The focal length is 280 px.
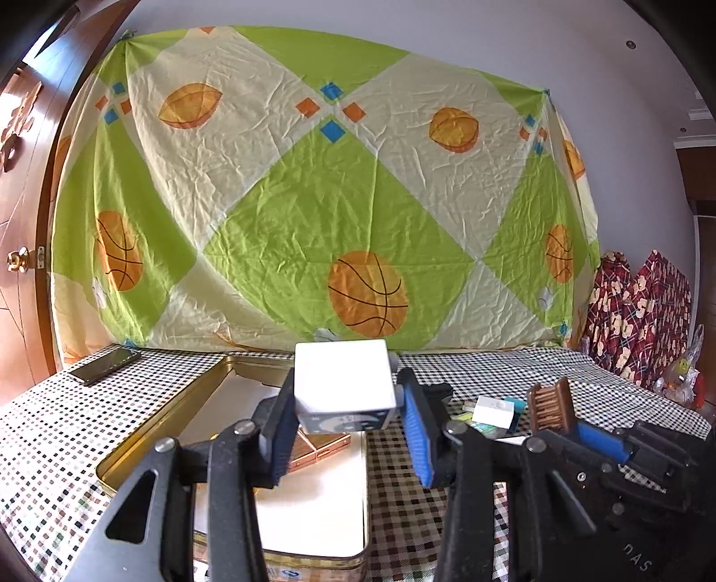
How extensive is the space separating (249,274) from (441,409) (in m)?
0.438

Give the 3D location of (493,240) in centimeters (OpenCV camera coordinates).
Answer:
(31.7, -14.5, 53.1)

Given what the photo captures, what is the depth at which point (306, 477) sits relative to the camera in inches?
8.14

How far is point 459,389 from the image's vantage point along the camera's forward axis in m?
0.412

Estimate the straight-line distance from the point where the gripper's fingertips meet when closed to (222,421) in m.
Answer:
0.224

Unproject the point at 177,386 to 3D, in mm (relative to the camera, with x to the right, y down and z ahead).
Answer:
(-261, 121, 343)

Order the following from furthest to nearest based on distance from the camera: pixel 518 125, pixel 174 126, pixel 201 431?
pixel 518 125, pixel 174 126, pixel 201 431

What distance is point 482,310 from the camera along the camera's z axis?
552 millimetres

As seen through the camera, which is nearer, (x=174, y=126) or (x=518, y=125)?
(x=174, y=126)

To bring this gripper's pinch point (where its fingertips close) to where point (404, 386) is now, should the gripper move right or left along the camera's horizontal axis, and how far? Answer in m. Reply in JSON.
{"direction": "right", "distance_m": 0.022}

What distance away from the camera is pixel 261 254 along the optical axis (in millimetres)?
452

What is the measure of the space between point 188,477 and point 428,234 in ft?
1.704

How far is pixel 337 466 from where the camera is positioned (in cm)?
22.6

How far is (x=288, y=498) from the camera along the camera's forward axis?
17.8 cm

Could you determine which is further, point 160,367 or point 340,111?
point 340,111

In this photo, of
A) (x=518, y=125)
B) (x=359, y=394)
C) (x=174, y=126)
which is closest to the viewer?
(x=359, y=394)

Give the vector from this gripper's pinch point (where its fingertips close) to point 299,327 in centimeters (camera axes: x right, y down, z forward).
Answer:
(-9.4, 0.4, 37.4)

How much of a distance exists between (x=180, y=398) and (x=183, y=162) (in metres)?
0.414

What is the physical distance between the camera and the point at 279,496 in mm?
179

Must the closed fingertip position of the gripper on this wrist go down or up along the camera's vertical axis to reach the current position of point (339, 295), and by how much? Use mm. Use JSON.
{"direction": "up", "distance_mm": 53}

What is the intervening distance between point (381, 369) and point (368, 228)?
1.338 ft

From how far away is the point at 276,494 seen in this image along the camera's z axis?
0.180m

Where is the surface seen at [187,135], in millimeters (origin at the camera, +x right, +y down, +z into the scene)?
(-308, -324, 377)

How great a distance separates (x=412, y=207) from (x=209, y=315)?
43.7 centimetres

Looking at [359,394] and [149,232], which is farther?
[149,232]

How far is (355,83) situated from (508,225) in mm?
459

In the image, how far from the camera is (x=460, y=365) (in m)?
0.511
